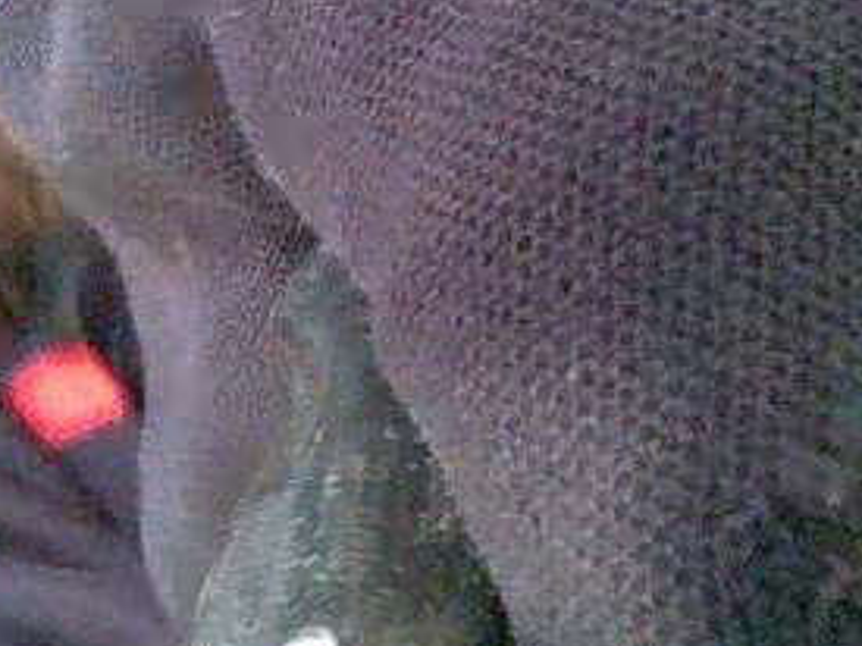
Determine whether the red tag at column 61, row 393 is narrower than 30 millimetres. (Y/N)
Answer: Y
